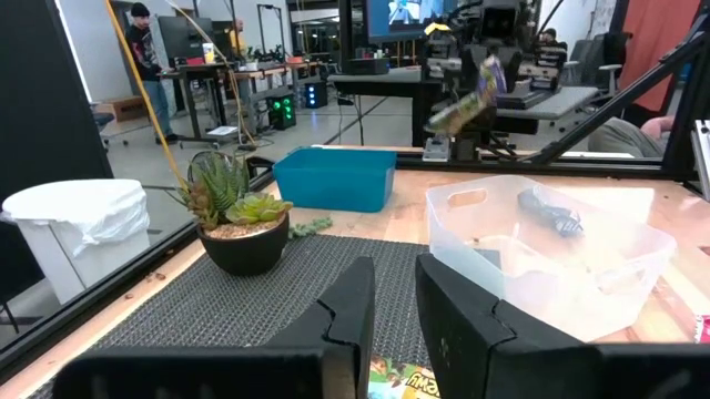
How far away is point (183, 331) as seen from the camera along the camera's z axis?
0.329m

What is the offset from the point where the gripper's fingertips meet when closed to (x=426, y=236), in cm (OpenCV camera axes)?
(8.1, 2.6, 37.2)

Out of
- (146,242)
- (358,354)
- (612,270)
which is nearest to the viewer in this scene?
(358,354)

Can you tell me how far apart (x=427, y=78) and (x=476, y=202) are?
0.206 m

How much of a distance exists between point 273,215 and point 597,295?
1.017 feet

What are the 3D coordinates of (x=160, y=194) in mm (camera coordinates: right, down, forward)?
(-1681, -73, 3036)

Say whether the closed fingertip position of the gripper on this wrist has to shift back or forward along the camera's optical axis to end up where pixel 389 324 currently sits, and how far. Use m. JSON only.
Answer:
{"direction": "forward", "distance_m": 0.219}

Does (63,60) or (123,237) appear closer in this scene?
(123,237)

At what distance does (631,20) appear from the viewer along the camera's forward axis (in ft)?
11.846

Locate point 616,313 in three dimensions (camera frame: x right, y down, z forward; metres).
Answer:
(0.217, 0.092, 0.298)

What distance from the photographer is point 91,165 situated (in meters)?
2.081

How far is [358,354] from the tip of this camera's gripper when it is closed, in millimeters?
49

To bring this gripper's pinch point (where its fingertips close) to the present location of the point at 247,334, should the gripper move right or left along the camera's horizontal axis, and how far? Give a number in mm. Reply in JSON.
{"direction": "left", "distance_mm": 110}

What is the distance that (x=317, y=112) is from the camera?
5.206 m

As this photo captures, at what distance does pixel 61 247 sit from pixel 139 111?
14.164ft

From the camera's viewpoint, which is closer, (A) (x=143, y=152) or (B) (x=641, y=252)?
(B) (x=641, y=252)

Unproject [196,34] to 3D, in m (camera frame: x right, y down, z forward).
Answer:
(-1.648, -1.721, 3.643)

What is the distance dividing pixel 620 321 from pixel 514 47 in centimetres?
35.2

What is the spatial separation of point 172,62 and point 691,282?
4.165 meters

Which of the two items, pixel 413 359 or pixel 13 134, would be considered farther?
pixel 13 134

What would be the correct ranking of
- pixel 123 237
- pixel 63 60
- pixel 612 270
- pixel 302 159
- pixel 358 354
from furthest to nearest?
pixel 63 60 > pixel 123 237 > pixel 302 159 > pixel 612 270 > pixel 358 354

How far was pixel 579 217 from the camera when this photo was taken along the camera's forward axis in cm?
38.3

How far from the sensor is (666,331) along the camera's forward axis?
1.009 ft

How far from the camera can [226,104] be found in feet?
13.678

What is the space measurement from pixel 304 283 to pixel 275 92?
427.2cm

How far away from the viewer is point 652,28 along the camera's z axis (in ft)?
11.316

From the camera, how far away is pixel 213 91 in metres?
4.024
